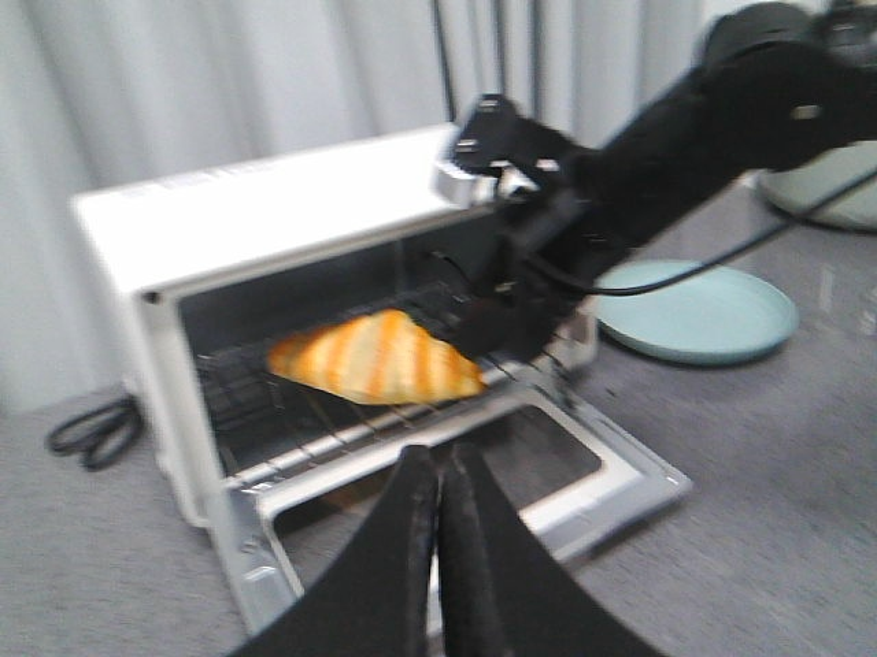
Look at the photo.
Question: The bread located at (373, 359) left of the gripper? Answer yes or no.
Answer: Yes.

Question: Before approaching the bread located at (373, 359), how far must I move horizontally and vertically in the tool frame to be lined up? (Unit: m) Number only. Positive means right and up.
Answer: (-0.040, -0.123)

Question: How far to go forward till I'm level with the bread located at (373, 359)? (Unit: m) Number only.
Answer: 0.313

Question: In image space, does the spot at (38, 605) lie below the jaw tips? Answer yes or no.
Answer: Yes.

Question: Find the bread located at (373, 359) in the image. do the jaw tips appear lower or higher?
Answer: Lower.

